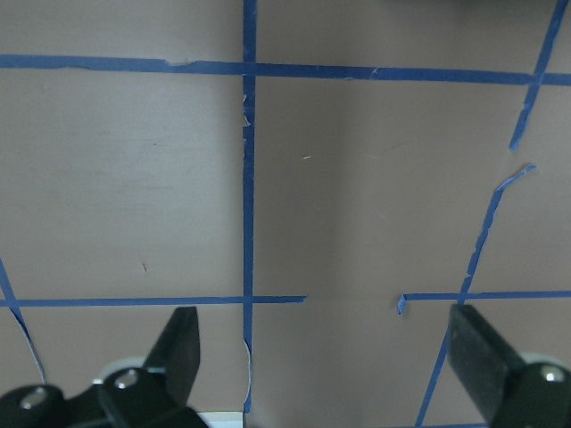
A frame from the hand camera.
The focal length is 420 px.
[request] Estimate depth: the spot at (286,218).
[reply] The camera is 40 centimeters from the spot at (286,218).
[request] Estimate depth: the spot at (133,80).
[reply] The camera is 32 centimeters from the spot at (133,80).
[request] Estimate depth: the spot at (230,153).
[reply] The camera is 36 centimeters from the spot at (230,153).
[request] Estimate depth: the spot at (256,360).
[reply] The camera is 49 centimeters from the spot at (256,360).
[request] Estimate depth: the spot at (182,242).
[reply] The camera is 40 centimeters from the spot at (182,242).
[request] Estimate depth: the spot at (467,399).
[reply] The camera is 56 centimeters from the spot at (467,399).
